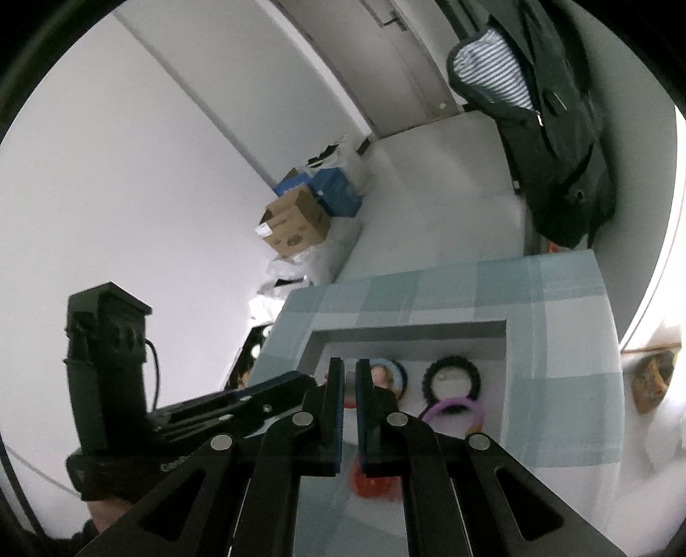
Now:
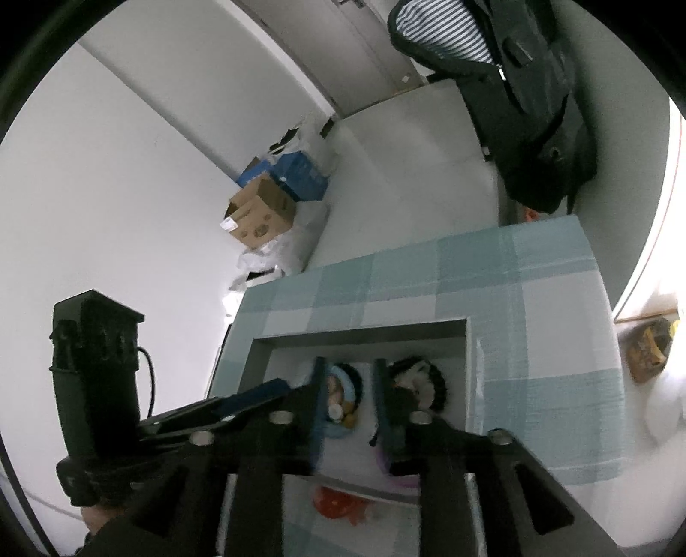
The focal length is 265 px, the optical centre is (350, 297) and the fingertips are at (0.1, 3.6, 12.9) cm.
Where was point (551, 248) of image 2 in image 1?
[571, 276]
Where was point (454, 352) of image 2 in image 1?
[489, 352]
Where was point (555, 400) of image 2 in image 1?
[568, 396]
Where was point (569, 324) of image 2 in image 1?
[582, 336]
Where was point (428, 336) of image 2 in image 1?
[473, 334]
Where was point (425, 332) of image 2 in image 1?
[472, 330]
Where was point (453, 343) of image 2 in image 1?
[490, 344]
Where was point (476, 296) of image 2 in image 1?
[508, 310]
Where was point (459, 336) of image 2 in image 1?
[498, 337]
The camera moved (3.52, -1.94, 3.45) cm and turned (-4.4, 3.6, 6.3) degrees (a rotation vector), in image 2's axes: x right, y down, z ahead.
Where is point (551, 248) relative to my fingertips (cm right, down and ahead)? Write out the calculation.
In image 1: (571, 276)
Lens distortion: too large to triangulate
Estimated depth ≈ 16.7 cm
Right of the camera ≈ 16.4 cm
Down from the camera ≈ -4.0 cm
Offset = (right, down, depth) - fingertips = (16.4, -4.0, 16.7) - (0.1, 3.6, 12.9) = (16.3, -7.6, 3.8) cm
Would closing now pinch that exact spot? no
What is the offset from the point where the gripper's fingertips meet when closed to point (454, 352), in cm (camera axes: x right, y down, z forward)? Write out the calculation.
In image 1: (489, 352)
Lens distortion: significant, but it mostly cancels in the depth
With the camera's turn undone = (489, 352) rotated by (4.4, -3.6, -6.3) degrees = (471, 316)
Shift in y = 316 - 352 = -36 px
Pixels from centre = 316 - 297 = 19 px
Depth = (focal length × move down - pixels from centre × move ahead) / shift = (265 × (-1.94) - 19 × 3.45) / (-36) = (-514.1 - 65.55) / (-36) = -579.65 / (-36) = 16.1 cm
Right of the camera ≈ 6.8 cm
Down from the camera ≈ 3.6 cm
Offset = (right, down, depth) - fingertips = (6.8, 3.6, 16.1) - (0.1, 3.6, 12.9) = (6.7, 0.0, 3.2) cm
Would closing now pinch that exact spot? no
